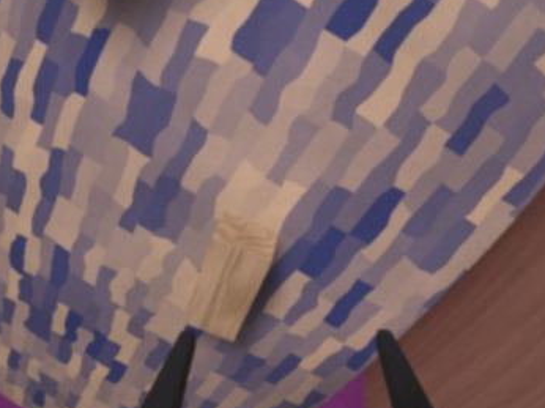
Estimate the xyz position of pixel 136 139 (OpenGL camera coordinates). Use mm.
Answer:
(-63, 29, -196)

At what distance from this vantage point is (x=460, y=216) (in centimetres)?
19.1

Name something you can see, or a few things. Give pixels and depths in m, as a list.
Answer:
- block (230, 276): 0.195 m

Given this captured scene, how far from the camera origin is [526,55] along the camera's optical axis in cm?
15.2

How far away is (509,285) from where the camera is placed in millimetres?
456

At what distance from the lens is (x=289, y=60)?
0.557ft

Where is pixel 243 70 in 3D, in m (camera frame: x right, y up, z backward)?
(-0.012, 0.054, -0.174)

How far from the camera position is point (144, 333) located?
0.848 ft

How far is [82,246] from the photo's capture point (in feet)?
0.76

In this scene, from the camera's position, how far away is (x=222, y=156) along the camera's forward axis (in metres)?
0.19

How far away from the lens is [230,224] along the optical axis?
20.0 centimetres
